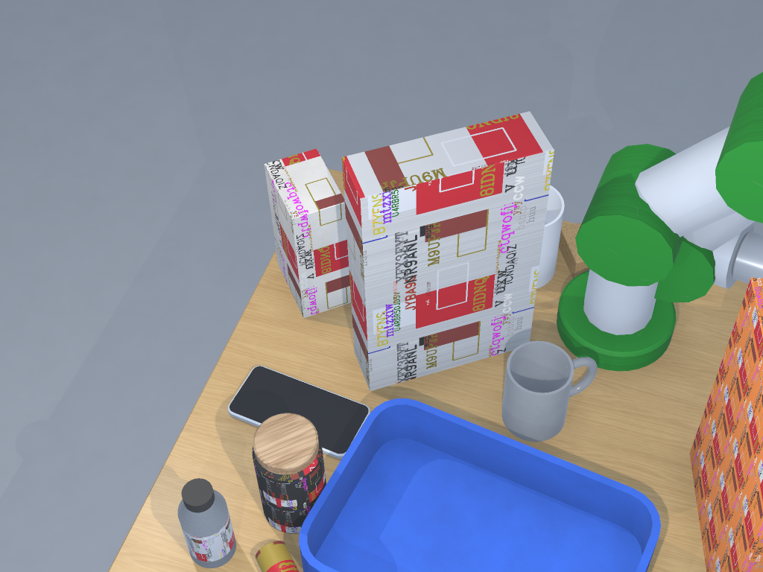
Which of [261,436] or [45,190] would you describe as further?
[45,190]

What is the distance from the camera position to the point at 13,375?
212.1 centimetres

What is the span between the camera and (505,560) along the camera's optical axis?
1.160 m

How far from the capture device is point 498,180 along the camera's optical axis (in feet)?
3.620

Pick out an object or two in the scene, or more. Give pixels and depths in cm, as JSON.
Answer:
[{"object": "jar", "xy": [288, 469], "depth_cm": 108.9}, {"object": "phone", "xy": [301, 399], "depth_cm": 128.4}]

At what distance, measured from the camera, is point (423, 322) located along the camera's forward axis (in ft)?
4.051

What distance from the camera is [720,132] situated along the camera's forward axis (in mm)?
1094

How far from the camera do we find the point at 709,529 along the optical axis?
1.140 meters

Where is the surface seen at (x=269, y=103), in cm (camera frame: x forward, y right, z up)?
(259.3, -25.3, 41.3)

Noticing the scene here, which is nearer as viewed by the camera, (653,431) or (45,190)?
(653,431)

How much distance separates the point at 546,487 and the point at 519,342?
0.636 ft

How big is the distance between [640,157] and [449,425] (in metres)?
0.342

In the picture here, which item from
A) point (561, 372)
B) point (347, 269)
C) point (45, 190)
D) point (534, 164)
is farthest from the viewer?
point (45, 190)

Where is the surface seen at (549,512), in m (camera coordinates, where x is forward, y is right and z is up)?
(1.194, 0.175, -0.235)

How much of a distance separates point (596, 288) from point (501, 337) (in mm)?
121

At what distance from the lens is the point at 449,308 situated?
1231 millimetres

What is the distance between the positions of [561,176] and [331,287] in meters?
1.186

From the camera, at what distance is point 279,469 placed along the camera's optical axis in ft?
3.572
